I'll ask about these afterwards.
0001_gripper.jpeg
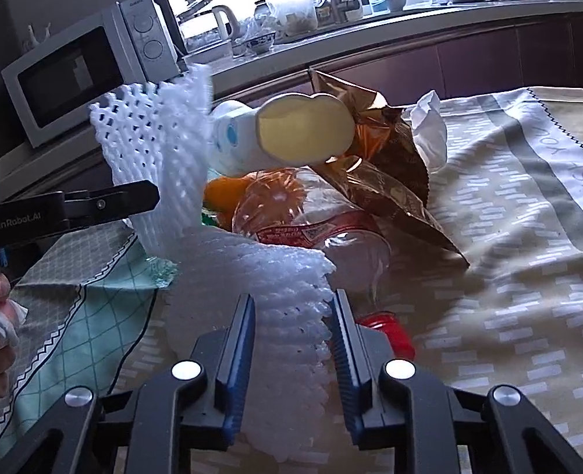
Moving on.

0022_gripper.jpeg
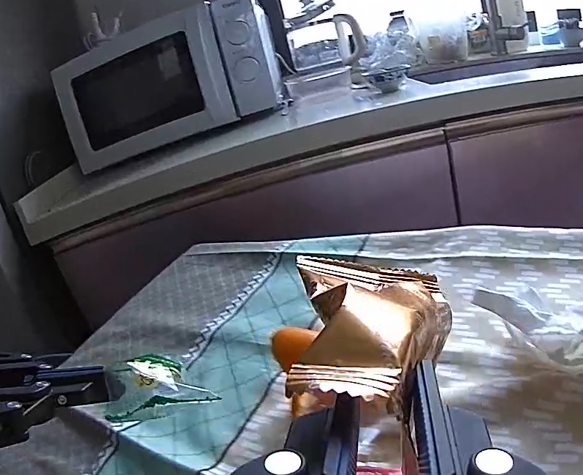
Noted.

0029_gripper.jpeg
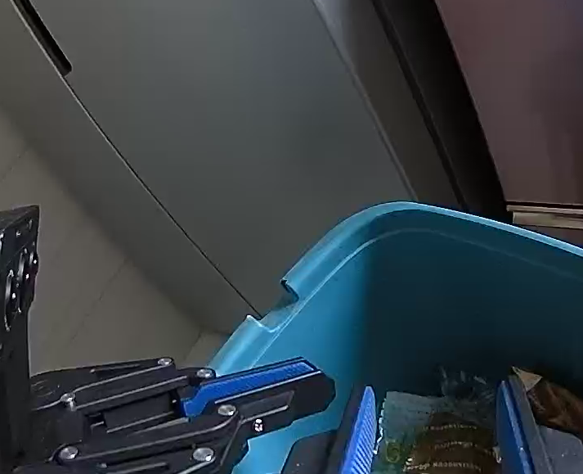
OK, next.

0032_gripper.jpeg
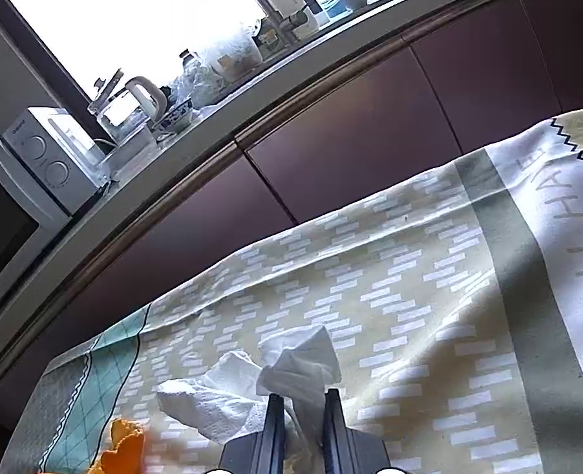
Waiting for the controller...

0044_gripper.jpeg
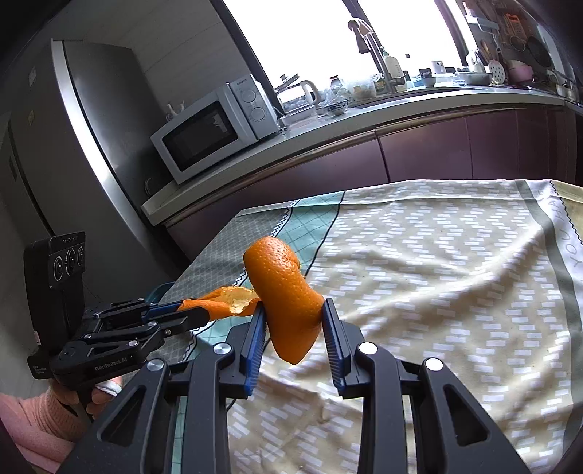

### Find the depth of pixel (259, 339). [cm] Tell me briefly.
Pixel (259, 339) sits about 9.2cm away.

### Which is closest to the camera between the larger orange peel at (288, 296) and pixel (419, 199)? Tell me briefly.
The closer one is the larger orange peel at (288, 296).

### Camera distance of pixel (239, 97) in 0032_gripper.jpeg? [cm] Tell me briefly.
The depth is 56.5cm.

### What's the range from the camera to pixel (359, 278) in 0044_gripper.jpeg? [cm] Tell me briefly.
I'd say 20.5cm.

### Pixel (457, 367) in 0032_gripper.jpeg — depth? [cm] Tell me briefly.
Roughly 13.2cm.

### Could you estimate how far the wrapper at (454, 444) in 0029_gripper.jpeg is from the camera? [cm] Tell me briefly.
The camera is 27.2cm from the wrapper at (454, 444) in 0029_gripper.jpeg.

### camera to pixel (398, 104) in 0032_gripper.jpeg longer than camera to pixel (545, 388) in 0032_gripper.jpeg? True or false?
True

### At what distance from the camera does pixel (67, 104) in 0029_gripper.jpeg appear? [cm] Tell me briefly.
Somewhere near 78.2cm.

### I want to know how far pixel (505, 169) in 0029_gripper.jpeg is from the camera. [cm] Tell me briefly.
Its depth is about 52.4cm.

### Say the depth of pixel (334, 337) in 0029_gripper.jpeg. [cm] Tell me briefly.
Maybe 30.1cm.

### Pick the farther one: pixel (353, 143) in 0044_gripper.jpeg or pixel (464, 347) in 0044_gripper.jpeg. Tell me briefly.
Pixel (353, 143) in 0044_gripper.jpeg is the more distant one.

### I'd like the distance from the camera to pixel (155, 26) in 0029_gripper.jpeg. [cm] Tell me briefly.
I'd estimate 50.9cm.

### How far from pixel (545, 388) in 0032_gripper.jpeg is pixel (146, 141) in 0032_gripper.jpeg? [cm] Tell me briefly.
Around 87.9cm.

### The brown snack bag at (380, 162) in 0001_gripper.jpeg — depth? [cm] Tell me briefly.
Somewhere near 19.4cm.

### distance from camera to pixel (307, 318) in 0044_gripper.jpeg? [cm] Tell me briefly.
About 10.8cm from the camera.

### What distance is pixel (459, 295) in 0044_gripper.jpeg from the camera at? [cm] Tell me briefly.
About 13.6cm from the camera.

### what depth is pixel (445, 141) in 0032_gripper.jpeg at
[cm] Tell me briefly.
Roughly 68.3cm from the viewpoint.

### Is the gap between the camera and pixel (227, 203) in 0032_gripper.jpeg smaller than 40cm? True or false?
False

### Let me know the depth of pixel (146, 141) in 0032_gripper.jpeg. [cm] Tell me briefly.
Roughly 83.6cm from the viewpoint.

